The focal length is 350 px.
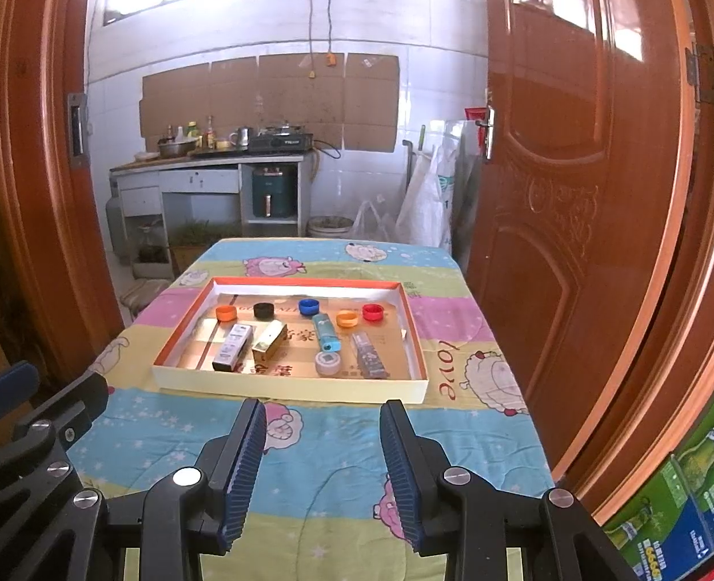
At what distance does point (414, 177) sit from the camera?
177.0cm

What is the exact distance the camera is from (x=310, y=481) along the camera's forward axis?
0.266 m

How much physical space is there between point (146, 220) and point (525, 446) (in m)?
2.268

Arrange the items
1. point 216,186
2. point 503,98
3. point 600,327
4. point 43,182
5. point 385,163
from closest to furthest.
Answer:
1. point 43,182
2. point 600,327
3. point 503,98
4. point 216,186
5. point 385,163

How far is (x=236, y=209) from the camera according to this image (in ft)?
6.838

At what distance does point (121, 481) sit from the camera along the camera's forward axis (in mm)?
230

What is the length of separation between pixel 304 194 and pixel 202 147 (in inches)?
32.67

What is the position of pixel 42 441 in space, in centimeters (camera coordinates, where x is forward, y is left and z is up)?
(6.6, 9.3, -4.3)

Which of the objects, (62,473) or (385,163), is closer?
(62,473)

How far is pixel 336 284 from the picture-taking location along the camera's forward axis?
0.543m

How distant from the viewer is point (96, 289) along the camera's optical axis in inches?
15.00

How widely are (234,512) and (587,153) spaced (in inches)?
30.02

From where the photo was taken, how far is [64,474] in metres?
0.057

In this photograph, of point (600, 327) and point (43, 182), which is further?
point (600, 327)

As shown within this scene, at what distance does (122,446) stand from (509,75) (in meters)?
1.193

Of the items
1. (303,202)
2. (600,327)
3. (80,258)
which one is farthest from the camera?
(303,202)

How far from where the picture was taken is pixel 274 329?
1.406ft

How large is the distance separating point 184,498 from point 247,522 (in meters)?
0.215

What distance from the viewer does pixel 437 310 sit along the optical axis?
0.547 meters

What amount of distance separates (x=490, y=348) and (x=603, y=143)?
0.452 m

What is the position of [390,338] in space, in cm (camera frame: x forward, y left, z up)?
(45.9, -4.4, -6.2)

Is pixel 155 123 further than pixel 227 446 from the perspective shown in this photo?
Yes

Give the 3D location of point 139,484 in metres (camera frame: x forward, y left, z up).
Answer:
(0.232, 0.190, -0.169)
